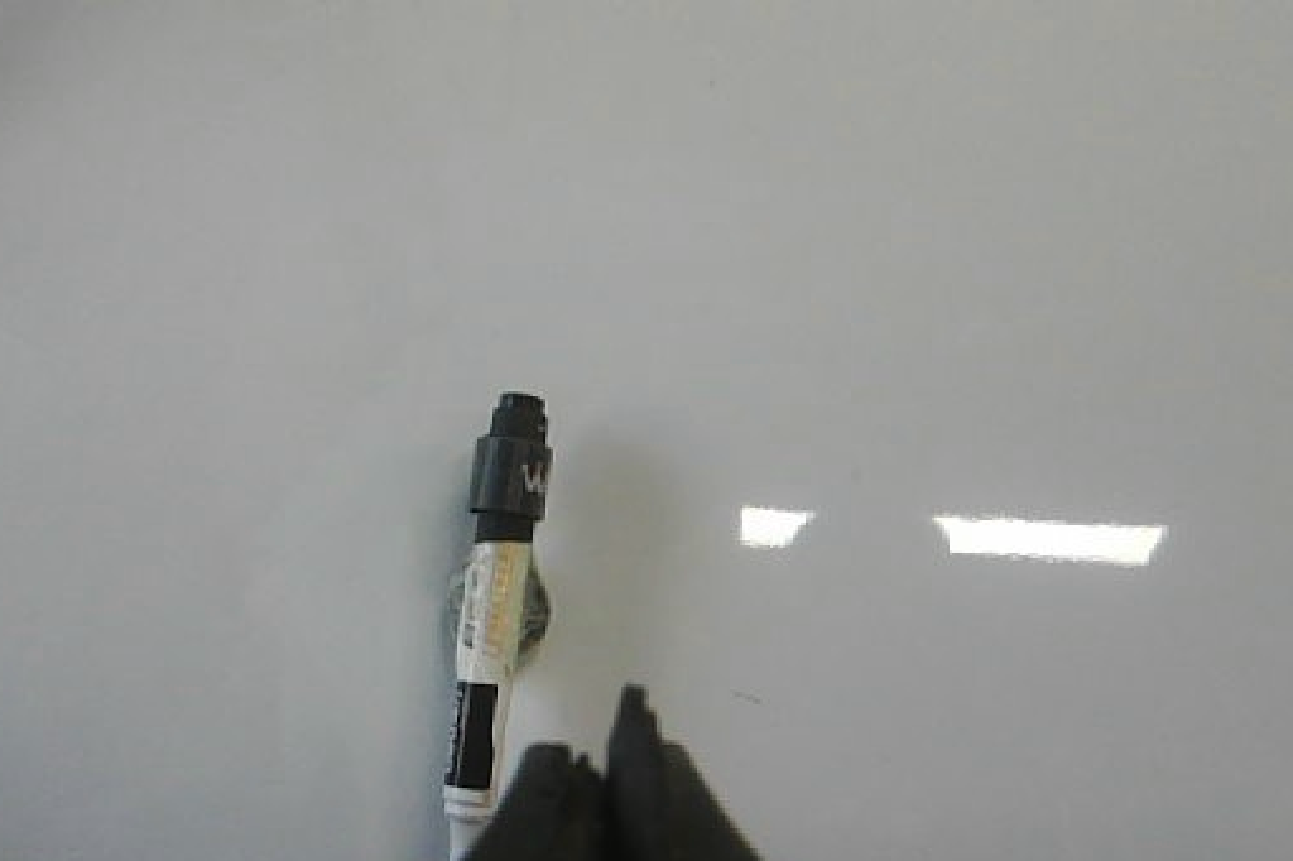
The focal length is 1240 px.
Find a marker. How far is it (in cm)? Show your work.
Position in the image: (511, 455)
Edges: (458, 624), (518, 632)
Span in pixels = √((518 - 458)² + (632 - 624)²) = 61 px
Physical span ≈ 1.6 cm
Distance from the camera = focal length × physical span / span in pixels = 1240 × 1.6 / 61 = 32.5 cm
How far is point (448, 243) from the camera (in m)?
0.371
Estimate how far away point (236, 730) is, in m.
0.361
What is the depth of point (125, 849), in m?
0.360
